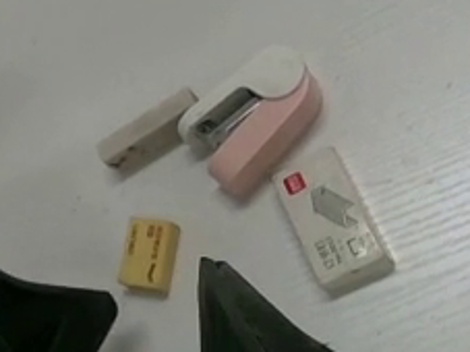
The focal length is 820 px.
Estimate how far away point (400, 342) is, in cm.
33.0
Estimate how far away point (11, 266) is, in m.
0.431
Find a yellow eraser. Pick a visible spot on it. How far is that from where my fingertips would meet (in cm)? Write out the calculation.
Where the fingertips would meet: pixel (85, 281), depth: about 14.9 cm
Yellow eraser: pixel (154, 241), depth: about 38.2 cm
Forward = object depth - fingertip depth = 38.2 - 14.9 = 23.3 cm
Right of the fingertips: about 2.4 cm
Down from the fingertips: about 1.1 cm
Distance = sqrt(forward^2 + right^2 + down^2) = sqrt(23.3^2 + 2.4^2 + 1.1^2) = 23.4 cm
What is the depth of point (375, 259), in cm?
33.1
